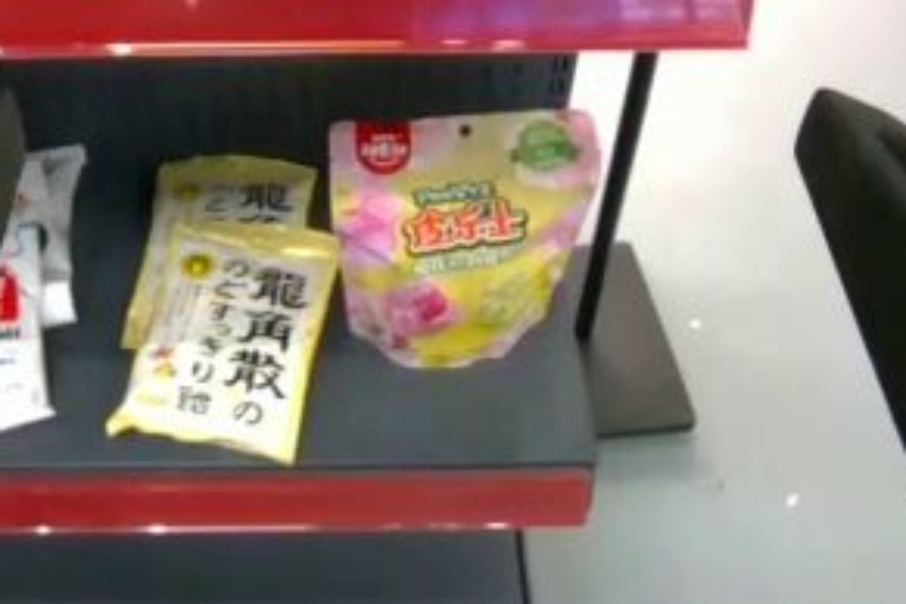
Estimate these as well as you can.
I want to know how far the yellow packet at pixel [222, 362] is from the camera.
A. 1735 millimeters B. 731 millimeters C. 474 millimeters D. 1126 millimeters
B
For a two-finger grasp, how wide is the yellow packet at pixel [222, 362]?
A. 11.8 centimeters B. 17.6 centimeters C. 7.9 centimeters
A
